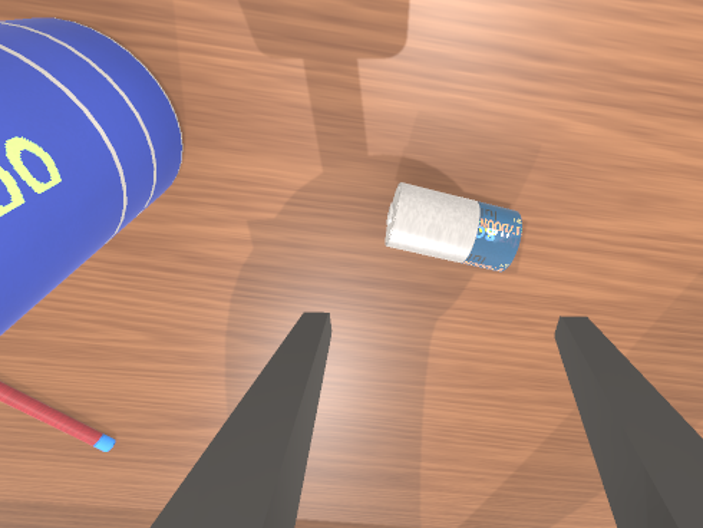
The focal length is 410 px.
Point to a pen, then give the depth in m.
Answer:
[38, 409], 0.269 m

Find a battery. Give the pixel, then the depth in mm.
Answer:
(452, 228), 154 mm

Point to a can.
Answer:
(3, 181)

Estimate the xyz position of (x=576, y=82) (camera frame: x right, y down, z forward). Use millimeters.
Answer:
(83, -65, 144)

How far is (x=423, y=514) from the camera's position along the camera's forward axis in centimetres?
32.1

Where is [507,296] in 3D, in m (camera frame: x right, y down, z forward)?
(0.079, 0.017, 0.198)

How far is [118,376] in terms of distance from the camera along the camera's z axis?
256 mm

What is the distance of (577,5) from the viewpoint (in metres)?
0.133

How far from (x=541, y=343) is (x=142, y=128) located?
0.664 feet

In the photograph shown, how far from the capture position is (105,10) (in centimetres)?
15.3

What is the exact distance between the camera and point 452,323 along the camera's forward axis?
21.1cm

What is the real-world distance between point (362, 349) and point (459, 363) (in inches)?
2.20

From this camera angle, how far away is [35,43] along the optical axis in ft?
0.417

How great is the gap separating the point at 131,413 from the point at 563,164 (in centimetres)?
28.4

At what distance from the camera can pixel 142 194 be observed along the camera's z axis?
150mm

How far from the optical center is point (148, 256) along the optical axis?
0.206m

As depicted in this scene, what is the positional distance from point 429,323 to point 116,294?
0.157 metres
